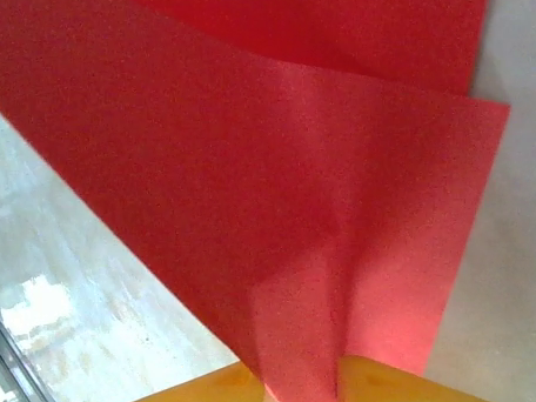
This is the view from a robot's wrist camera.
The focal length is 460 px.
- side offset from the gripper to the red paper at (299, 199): 0.2 cm to the left
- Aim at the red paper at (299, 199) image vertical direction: Up
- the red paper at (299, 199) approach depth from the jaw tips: 1.2 cm
